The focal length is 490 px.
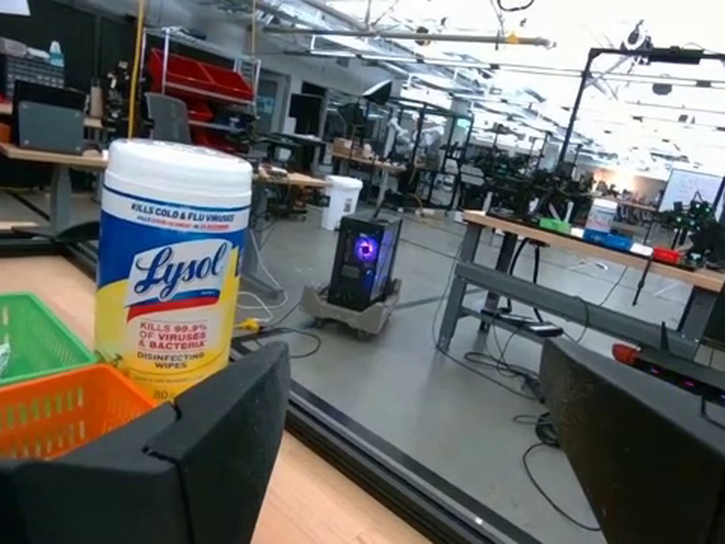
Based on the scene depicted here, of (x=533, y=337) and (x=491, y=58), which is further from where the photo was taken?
(x=491, y=58)

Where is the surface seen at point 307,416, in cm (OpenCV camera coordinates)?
(-4.6, 12.2, 41.4)

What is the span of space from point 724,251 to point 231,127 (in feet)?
10.52

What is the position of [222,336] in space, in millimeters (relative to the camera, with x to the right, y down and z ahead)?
(-99, 46, 349)

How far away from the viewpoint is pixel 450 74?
189.19 inches

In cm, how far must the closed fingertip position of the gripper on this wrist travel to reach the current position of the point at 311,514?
26.5

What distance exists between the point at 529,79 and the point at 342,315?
3.25 metres

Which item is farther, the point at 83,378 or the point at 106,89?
the point at 106,89

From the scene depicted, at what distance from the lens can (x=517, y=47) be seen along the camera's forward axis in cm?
447.0

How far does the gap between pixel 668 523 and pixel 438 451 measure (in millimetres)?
1821

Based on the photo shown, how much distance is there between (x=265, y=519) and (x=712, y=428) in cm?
31.0

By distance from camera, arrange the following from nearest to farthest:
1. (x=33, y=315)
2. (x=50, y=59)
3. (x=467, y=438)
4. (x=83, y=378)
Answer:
1. (x=83, y=378)
2. (x=33, y=315)
3. (x=467, y=438)
4. (x=50, y=59)

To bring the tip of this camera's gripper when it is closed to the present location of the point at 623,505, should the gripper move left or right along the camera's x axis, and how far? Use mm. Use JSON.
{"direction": "right", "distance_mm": 30}

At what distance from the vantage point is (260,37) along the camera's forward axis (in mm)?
4822

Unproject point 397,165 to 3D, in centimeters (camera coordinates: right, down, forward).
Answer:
(35.4, -105.1, 485.3)

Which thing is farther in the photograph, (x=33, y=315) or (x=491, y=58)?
(x=491, y=58)

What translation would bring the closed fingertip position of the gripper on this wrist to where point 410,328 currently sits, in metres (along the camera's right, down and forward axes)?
(0.263, 0.306, 2.700)

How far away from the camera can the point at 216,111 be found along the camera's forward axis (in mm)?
3768

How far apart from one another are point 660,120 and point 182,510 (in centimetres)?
440.4

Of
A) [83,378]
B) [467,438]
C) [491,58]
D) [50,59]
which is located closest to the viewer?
[83,378]

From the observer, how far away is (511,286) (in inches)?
89.39

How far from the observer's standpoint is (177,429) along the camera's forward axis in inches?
2.56

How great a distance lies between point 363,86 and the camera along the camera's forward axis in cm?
507.6

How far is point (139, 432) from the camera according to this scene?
0.06m

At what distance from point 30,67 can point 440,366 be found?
9.676ft

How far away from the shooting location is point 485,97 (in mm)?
4743

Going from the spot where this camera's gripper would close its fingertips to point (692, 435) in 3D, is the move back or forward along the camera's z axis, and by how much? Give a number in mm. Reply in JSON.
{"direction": "back", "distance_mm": 46}
